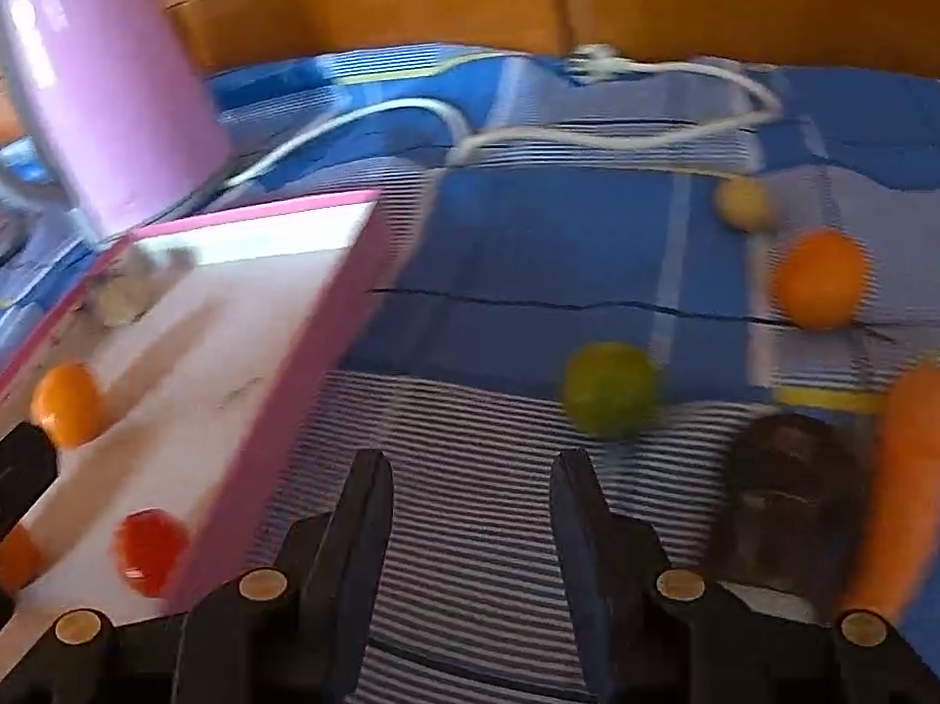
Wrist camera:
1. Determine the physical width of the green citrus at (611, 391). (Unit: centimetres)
Approximately 3.3 centimetres
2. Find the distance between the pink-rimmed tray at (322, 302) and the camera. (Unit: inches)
Approximately 9.4 inches
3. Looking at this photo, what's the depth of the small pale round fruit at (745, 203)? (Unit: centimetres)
Approximately 26.9 centimetres
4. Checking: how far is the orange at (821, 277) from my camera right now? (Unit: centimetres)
Approximately 20.6 centimetres
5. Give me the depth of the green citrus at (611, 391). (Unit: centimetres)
Approximately 19.0 centimetres
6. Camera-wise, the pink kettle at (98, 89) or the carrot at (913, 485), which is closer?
The carrot
